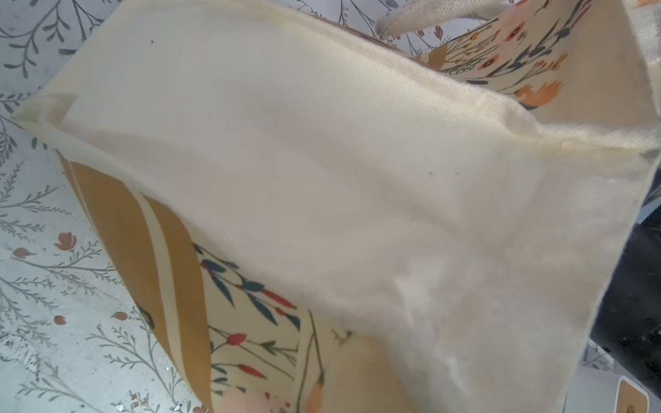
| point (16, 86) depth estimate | 21.0 cm |
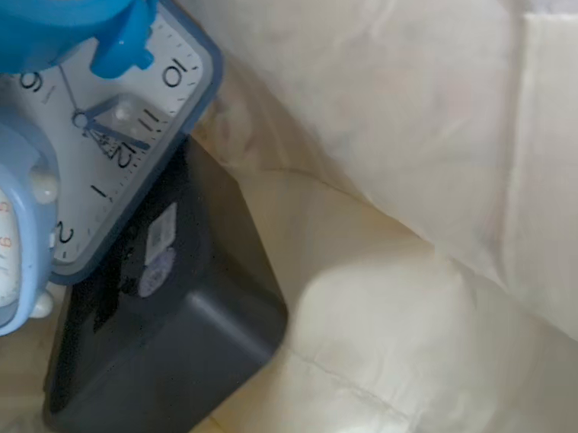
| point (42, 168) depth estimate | 17.6 cm |
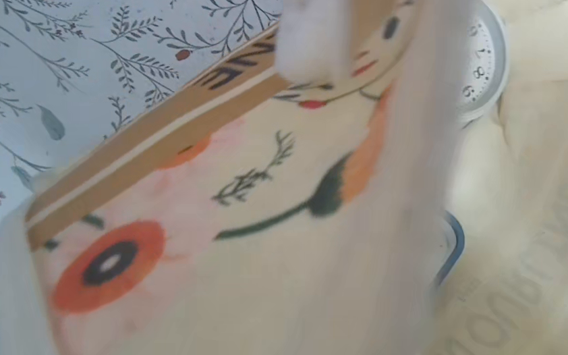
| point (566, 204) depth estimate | 23.9 cm |
